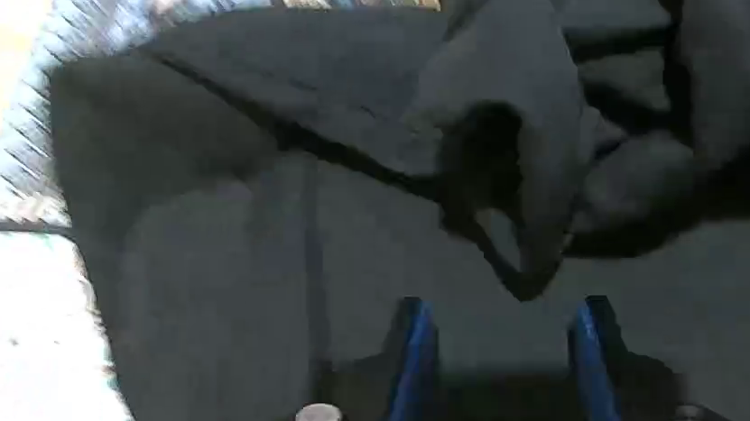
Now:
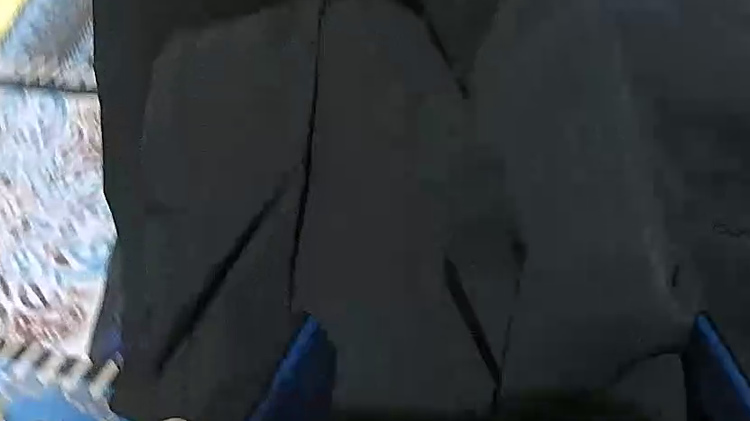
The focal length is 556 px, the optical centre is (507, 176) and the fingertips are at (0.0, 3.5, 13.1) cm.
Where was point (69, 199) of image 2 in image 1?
[78, 367]
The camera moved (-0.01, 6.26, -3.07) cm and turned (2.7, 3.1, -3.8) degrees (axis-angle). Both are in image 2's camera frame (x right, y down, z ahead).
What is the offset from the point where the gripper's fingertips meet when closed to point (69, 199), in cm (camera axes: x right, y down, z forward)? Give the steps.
In image 1: (78, 367)
Lens distortion: too large to triangulate
Depth by eye ~ 17.8 cm
Right of the camera ~ -18.2 cm
Down from the camera ~ 1.0 cm
From the fingertips = (right, down, depth) - fingertips = (-18.2, 1.0, 17.8) - (0.0, 3.5, 13.1) = (-18.2, -2.5, 4.7) cm
Between the fingers? no
